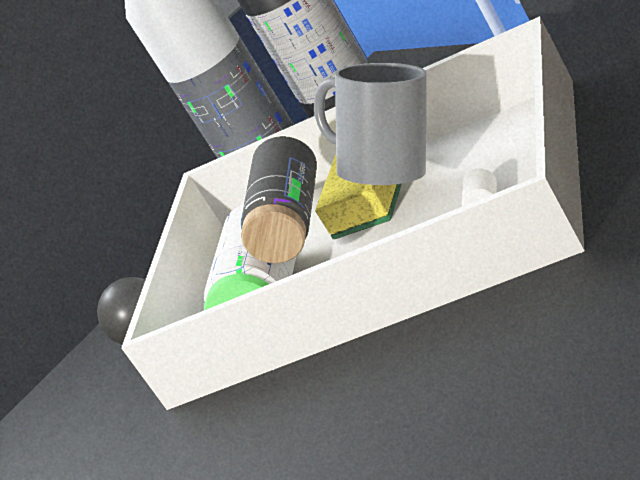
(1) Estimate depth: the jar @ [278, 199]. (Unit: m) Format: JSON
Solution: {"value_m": 1.33}
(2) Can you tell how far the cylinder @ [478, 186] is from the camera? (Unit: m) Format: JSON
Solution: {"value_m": 1.33}
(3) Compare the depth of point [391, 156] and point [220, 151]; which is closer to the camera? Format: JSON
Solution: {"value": "point [391, 156]"}
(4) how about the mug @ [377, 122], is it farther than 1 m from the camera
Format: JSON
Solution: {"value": true}
